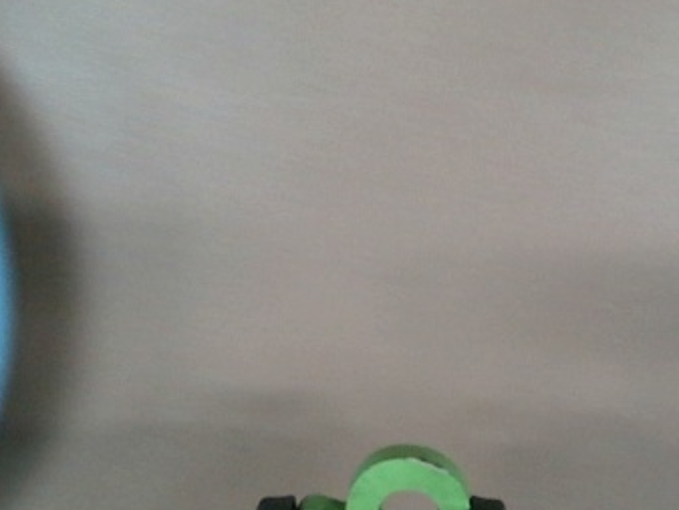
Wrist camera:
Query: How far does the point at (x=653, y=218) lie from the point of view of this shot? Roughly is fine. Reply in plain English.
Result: 0.21 meters or so.
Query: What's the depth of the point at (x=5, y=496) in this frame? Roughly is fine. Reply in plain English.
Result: About 0.25 meters from the camera.
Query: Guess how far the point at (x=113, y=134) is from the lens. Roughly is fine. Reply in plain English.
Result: It's about 0.23 meters away.
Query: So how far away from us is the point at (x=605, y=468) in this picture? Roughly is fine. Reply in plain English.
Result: Around 0.22 meters.
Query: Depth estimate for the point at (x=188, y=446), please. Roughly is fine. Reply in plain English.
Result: I'd say 0.24 meters.
